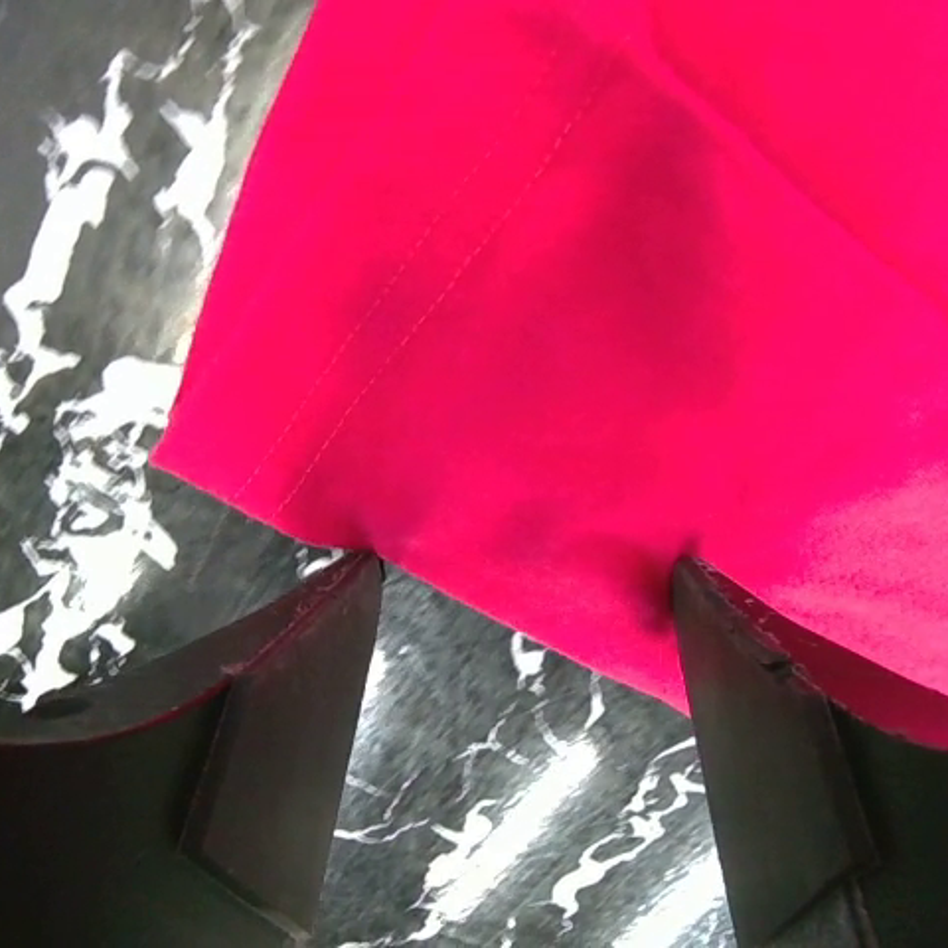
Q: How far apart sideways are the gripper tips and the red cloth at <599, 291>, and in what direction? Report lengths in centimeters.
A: Right by 1.3 cm
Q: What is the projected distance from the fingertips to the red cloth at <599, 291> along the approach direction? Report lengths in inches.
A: Approx. 1.1 in
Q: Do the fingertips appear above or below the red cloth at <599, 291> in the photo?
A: Below
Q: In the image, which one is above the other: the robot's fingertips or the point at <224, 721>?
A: The robot's fingertips
